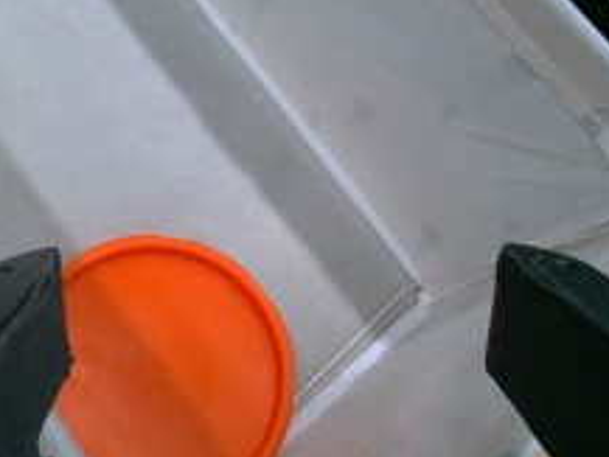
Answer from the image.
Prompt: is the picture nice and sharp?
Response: no, it's a bit soft and grainy

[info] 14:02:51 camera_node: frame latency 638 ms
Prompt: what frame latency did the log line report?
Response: 638 ms

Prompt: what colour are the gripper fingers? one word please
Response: black

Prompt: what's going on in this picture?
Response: a round orange object with a raised rim sits on a pale surface beside thin whitish walls, with dark gripper fingers at both sides.

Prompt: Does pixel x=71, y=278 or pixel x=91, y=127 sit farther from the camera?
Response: Pixel x=91, y=127

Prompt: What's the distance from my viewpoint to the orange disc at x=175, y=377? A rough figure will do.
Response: Approx. 32 cm

